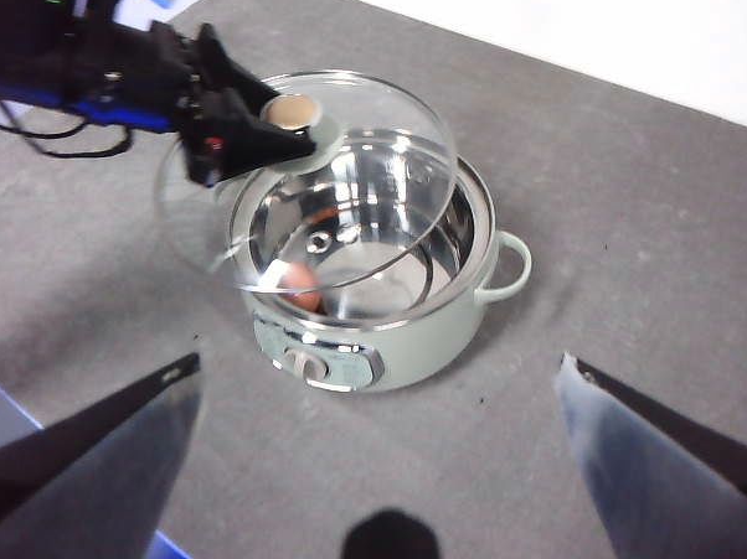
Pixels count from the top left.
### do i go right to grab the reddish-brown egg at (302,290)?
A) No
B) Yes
A

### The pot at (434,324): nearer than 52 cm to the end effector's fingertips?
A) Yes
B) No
A

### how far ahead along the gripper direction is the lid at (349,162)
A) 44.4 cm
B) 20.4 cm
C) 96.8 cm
A

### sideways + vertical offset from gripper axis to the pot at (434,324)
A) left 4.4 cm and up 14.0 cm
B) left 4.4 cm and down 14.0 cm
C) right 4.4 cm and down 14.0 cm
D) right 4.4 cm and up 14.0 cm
C

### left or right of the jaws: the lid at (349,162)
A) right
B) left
B

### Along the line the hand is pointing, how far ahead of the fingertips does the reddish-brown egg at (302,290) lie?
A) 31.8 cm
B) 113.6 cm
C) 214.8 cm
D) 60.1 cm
A

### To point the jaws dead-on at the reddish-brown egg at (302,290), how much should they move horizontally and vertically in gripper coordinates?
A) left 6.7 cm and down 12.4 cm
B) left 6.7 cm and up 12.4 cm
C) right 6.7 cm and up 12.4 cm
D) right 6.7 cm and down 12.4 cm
A

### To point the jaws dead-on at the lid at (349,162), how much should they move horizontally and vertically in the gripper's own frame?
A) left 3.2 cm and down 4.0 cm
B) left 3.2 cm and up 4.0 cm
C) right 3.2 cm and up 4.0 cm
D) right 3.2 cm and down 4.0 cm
A

